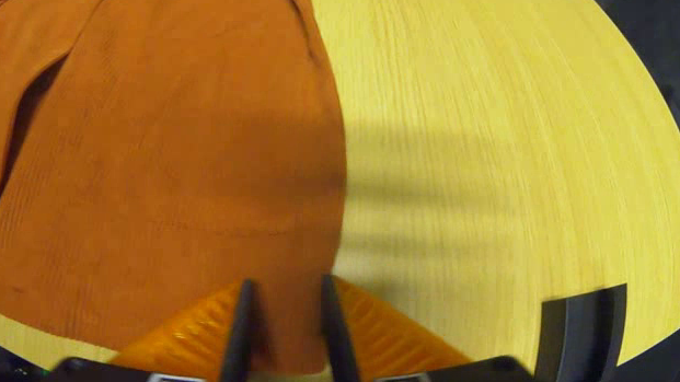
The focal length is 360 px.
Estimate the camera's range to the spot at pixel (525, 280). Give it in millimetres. Around 167 millimetres.
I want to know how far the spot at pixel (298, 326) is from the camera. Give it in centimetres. Around 14.6 centimetres.
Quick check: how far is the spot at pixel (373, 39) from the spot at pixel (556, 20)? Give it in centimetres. Around 22.1 centimetres.
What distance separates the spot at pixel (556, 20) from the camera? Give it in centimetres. Around 27.1 centimetres.
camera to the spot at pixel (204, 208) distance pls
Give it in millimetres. Around 164 millimetres.
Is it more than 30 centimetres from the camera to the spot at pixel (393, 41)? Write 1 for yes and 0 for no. 0
